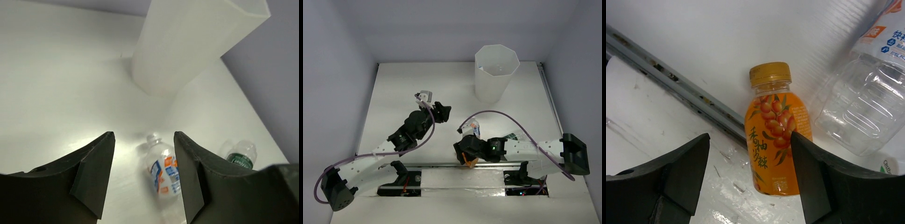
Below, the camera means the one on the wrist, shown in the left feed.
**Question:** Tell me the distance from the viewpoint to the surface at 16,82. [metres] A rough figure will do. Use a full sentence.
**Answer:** The estimated depth of the surface at 16,82 from the camera is 0.36 m.

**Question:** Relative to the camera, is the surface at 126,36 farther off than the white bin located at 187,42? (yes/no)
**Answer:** yes

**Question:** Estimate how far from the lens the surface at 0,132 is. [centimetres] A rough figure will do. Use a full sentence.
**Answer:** The camera is separated from the surface at 0,132 by 31 cm.

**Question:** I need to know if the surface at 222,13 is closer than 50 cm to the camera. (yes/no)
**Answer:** yes

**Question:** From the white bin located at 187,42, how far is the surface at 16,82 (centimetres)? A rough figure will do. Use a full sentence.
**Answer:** The white bin located at 187,42 and the surface at 16,82 are 34 cm apart.

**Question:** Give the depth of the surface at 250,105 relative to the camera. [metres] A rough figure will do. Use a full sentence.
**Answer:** The range from the camera to the surface at 250,105 is 0.69 m.

